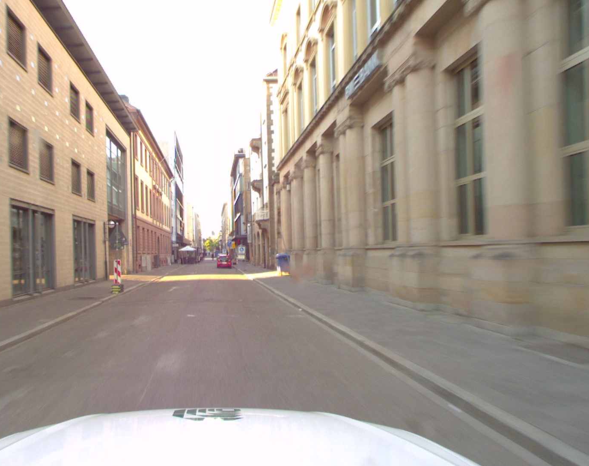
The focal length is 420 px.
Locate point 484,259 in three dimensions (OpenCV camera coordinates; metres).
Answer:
(3.15, 0.47, 8.13)

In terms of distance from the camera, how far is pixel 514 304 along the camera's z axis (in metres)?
7.64

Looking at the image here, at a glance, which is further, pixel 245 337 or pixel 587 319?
pixel 245 337

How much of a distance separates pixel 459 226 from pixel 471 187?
94 cm

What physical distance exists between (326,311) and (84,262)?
45.3ft

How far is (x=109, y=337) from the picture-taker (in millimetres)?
7309

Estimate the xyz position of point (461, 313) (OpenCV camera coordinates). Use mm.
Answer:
(3293, 1658, 9531)

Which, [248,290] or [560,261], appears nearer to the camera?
[560,261]

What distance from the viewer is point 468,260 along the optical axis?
29.1ft

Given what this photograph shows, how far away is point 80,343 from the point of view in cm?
694

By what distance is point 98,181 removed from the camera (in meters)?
22.0

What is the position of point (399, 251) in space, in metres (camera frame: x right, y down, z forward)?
(2.50, 0.49, 11.43)

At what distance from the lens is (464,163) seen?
34.4ft

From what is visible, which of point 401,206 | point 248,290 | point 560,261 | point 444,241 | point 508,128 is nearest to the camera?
point 560,261

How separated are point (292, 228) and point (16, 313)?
56.4 feet

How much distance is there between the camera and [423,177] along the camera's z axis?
10692 millimetres

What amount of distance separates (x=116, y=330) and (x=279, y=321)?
368 centimetres

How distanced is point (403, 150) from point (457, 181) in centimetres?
165

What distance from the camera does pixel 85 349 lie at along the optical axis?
6454 mm

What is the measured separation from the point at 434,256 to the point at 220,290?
9.35m

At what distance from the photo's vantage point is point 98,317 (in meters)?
10.4

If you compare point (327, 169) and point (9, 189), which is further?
point (327, 169)

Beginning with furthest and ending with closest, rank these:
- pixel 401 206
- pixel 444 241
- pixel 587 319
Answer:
pixel 401 206
pixel 444 241
pixel 587 319
